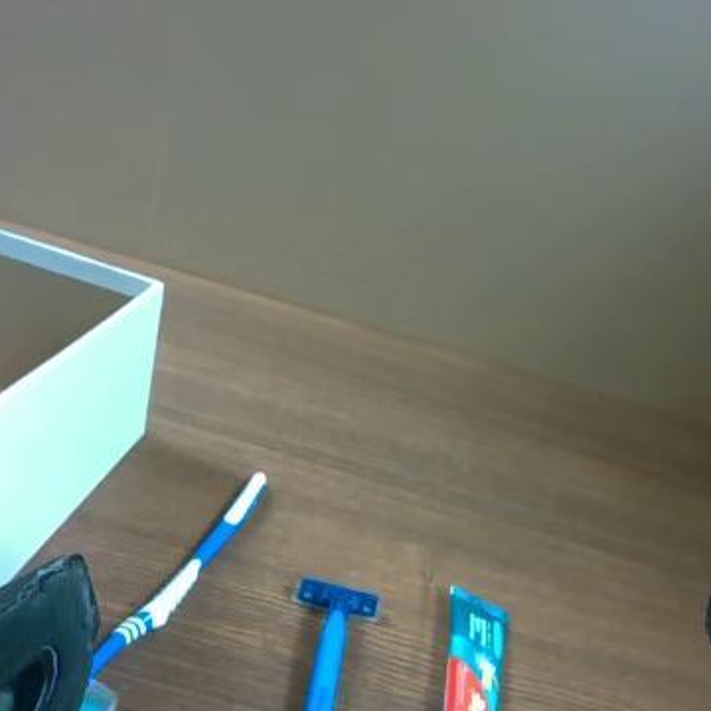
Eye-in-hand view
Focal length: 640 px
Would the toothpaste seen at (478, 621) mostly fit inside a crop of the image's left half? Return JSON.
Answer: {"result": "no"}
After mirroring the image top-to-bottom, is the toothpaste on the right or left side? Return JSON.
Answer: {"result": "right"}
